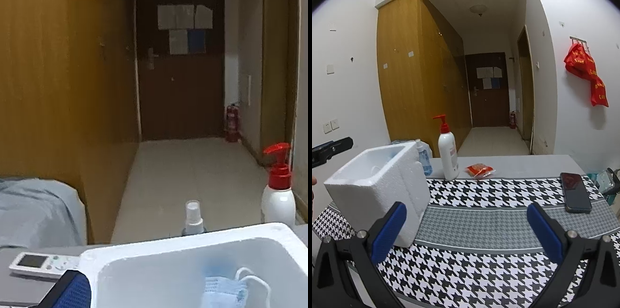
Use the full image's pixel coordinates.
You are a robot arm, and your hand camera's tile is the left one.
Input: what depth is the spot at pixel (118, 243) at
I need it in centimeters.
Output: Approximately 191.0 centimeters.
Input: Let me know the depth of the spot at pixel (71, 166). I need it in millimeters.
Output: Depth: 1427 millimeters.
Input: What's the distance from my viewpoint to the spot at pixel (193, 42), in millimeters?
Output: 3628 millimeters.
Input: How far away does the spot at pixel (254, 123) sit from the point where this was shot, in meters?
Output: Approximately 3.045 meters.
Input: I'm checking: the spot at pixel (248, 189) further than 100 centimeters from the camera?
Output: yep
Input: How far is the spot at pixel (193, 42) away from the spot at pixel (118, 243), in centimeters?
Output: Close to 261.2 centimeters.
